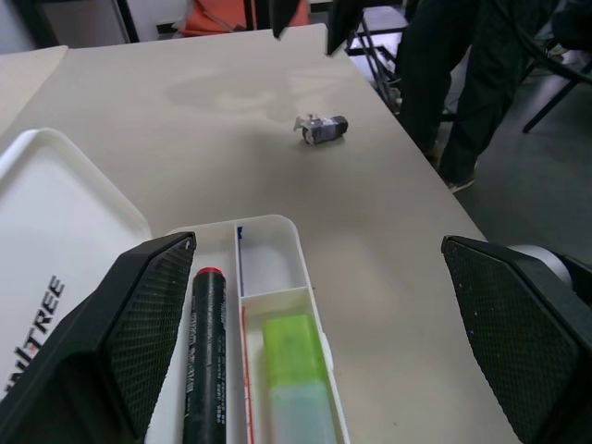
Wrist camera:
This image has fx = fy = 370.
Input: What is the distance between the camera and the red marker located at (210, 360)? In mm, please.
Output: 181 millimeters
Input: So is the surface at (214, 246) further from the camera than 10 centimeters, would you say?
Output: yes
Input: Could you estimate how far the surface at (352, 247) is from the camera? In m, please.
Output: 0.240 meters
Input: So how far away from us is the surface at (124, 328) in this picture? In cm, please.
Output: 6.3 centimeters
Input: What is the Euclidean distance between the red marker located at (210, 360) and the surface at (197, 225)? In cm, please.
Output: 10.8 centimeters
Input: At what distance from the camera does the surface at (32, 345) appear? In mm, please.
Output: 129 millimeters
